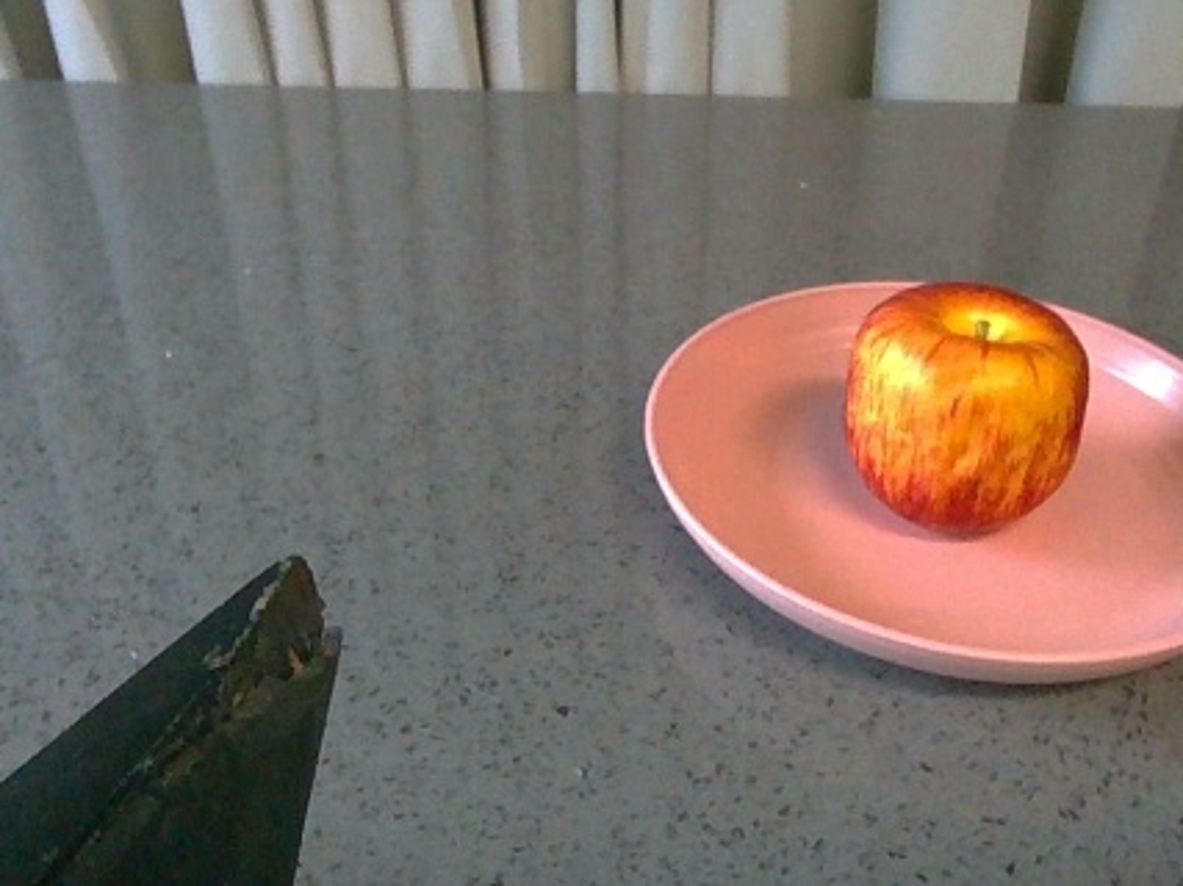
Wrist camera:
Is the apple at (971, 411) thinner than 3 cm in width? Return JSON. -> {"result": false}
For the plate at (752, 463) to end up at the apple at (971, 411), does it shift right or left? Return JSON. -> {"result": "right"}
